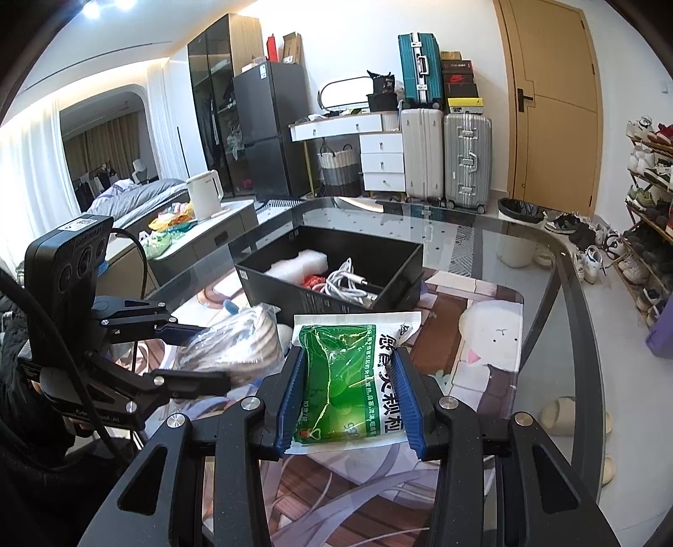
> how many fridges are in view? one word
One
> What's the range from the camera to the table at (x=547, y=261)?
About 0.359 m.
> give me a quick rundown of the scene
A gripper is holding a packet over a glass table in a bright apartment, with an open container of small items just behind it. Further back there's a fridge, a desk, some luggage and a door. A shoe rack stands on the right, and a bed is visible through an opening on the left.
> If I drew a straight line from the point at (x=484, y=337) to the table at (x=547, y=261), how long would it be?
About 0.261 m.
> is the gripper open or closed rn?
It's partly open, with its jaws closed around a green and white packet.
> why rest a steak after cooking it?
So it keeps its juices
